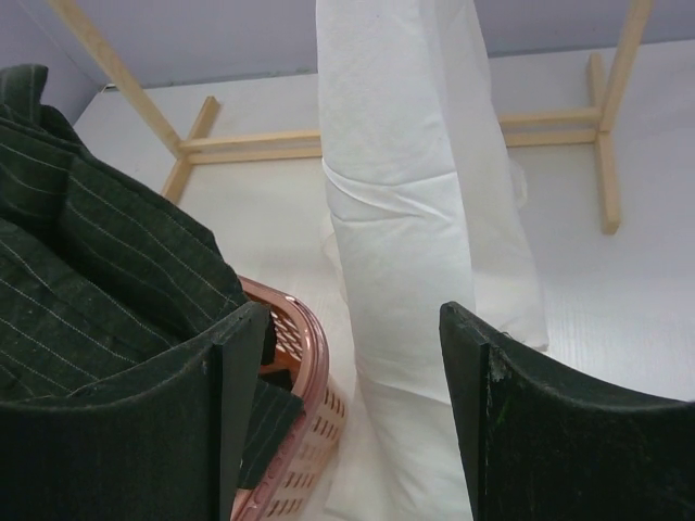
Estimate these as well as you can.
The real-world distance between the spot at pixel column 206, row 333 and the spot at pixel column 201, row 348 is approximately 13 mm.
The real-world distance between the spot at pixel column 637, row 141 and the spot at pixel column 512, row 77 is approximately 196 mm.
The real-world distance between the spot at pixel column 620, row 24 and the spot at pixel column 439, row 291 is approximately 590 mm.
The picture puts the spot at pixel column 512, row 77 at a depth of 604 mm.
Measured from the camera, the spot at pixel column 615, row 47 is 599 mm away.
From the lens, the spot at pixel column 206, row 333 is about 112 mm away.
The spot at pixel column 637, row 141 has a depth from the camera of 498 mm.
